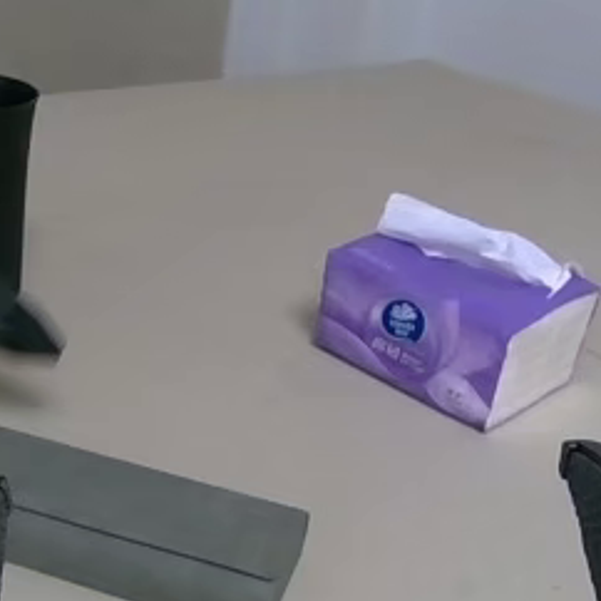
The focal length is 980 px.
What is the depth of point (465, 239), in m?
0.527
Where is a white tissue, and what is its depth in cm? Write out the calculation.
Location: (413, 222)
Edge pixels: (383, 212), (567, 278)
Size in pixels = sqrt((567 - 383)^2 + (278 - 212)^2) = 195 px
Physical size ≈ 10.5 cm
Depth = focal length * physical size / size in pixels = 980 * 10.5 / 195 = 52.8 cm
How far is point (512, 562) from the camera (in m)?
0.424
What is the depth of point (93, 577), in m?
0.382
